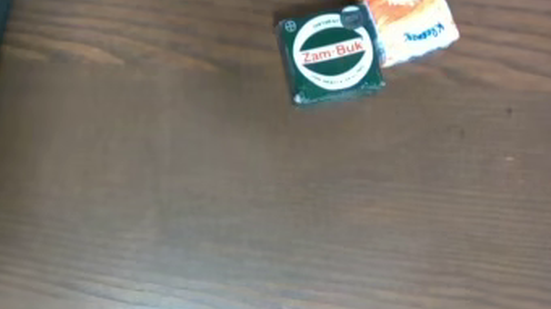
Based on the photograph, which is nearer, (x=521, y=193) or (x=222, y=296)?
(x=222, y=296)

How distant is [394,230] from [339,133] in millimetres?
81

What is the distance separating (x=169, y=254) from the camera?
0.382 m

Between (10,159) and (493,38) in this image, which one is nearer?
(10,159)

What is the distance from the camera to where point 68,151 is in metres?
0.385

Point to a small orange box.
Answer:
(402, 5)

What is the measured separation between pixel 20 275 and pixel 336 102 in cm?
27.1

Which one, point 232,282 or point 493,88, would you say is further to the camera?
point 493,88

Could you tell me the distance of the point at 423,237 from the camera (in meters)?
0.399

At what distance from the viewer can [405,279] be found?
394mm

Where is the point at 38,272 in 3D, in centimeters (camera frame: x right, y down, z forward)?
(-17.7, 8.9, 37.1)

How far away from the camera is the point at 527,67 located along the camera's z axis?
0.423 metres

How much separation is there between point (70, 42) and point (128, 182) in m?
0.121

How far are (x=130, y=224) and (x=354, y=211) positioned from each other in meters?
0.165

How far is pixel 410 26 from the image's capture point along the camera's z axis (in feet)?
1.279

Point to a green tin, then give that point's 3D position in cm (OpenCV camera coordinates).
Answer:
(333, 57), at (3.9, -6.9, 38.6)

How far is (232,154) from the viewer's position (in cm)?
39.5

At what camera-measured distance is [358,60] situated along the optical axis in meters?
0.386

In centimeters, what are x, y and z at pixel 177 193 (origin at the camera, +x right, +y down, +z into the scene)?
(-7.4, 2.9, 38.8)
